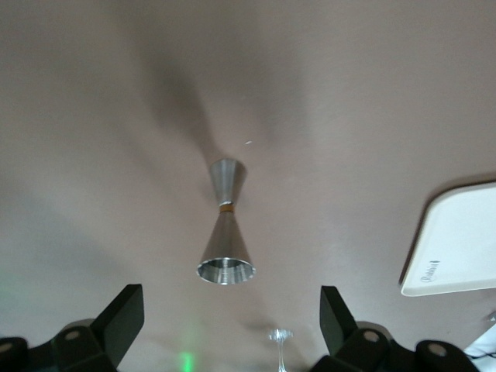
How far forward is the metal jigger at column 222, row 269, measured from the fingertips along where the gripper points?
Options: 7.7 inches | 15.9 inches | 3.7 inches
3.7 inches
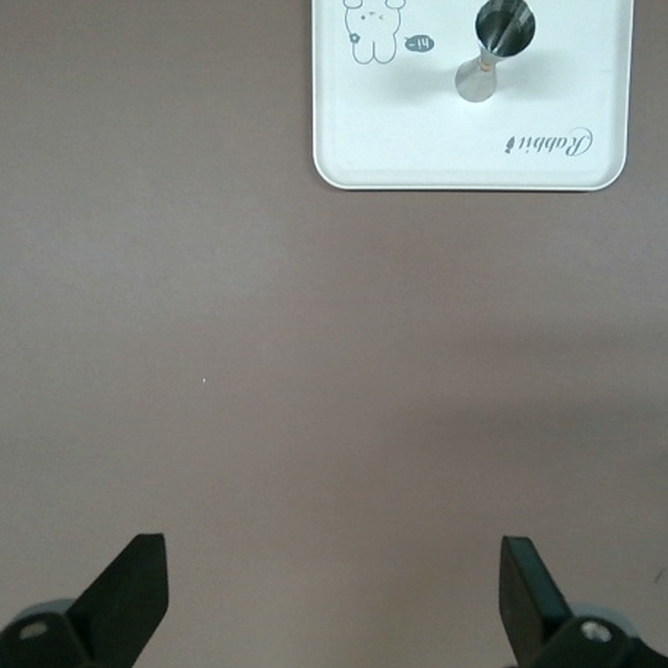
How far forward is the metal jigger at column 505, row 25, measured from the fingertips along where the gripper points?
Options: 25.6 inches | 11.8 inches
11.8 inches
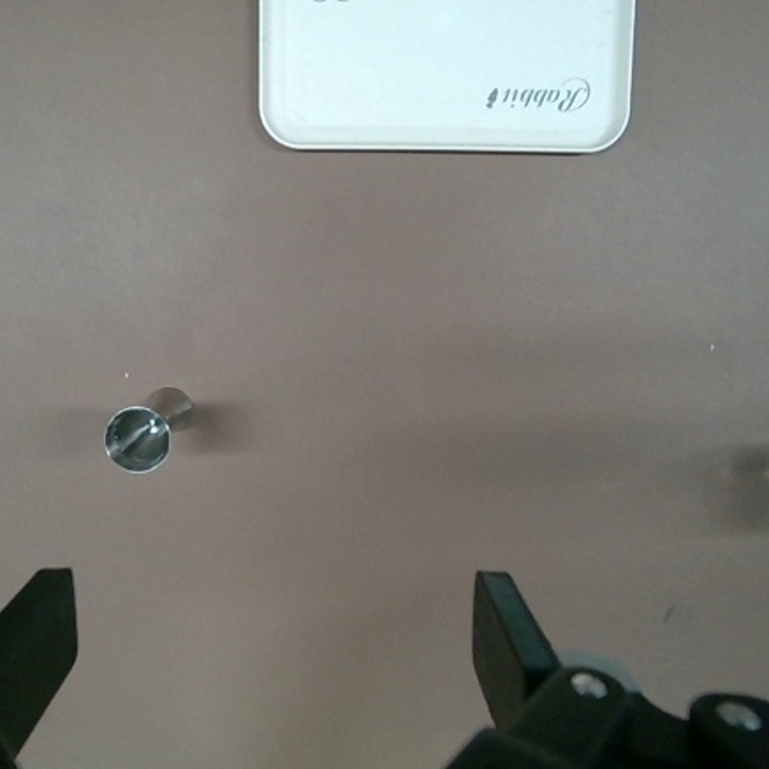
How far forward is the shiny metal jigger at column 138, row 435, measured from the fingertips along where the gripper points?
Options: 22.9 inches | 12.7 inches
12.7 inches
